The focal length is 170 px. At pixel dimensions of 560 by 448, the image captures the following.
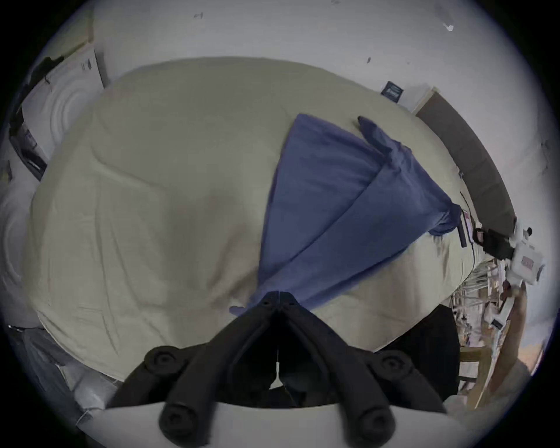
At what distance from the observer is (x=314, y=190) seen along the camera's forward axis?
0.254 metres

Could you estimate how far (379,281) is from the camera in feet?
0.752

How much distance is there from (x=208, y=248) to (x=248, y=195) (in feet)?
0.296

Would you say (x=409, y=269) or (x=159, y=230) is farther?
(x=409, y=269)

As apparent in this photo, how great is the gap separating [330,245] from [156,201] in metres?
0.257

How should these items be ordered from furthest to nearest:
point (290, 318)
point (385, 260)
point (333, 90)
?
point (333, 90), point (385, 260), point (290, 318)

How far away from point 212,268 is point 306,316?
14.2 cm

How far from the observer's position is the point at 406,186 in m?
0.323

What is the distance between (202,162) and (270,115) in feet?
0.601

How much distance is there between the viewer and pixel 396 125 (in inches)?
19.86

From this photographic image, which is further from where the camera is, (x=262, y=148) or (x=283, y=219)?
(x=262, y=148)

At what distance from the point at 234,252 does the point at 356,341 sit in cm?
21.7

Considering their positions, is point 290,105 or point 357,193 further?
point 290,105

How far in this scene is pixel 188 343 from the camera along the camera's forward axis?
0.477 feet

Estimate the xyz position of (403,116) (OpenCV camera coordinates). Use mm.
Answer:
(694, -607, 623)

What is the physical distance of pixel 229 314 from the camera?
0.558 ft

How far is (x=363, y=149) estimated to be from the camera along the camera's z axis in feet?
1.038

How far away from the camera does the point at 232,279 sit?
185 mm

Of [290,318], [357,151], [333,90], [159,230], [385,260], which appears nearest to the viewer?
[290,318]

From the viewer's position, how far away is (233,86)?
33.1 cm

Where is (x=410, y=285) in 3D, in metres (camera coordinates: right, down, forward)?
(0.253, 0.119, 0.242)

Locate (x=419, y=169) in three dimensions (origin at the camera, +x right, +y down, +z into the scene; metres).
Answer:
(0.431, -0.170, 0.372)

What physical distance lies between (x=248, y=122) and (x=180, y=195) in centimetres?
19.2
